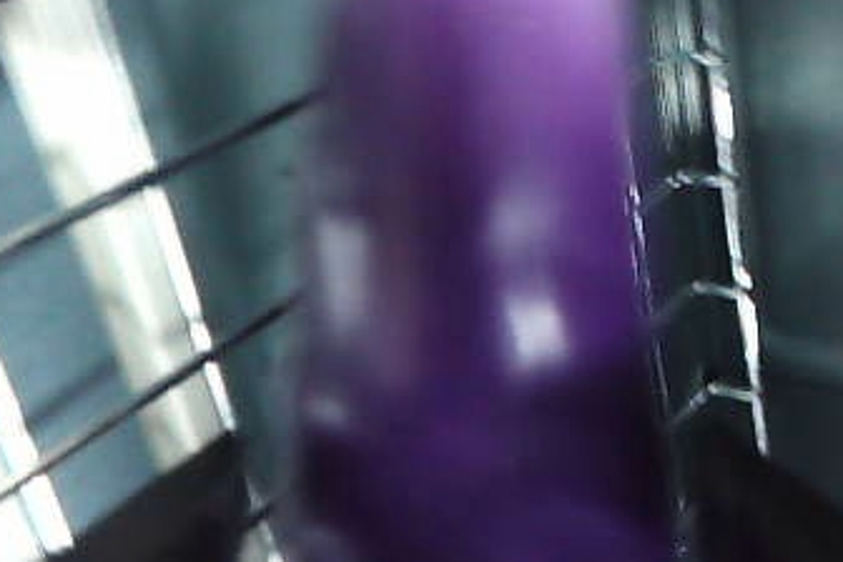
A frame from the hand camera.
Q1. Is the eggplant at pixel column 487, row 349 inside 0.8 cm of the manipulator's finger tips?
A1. nope

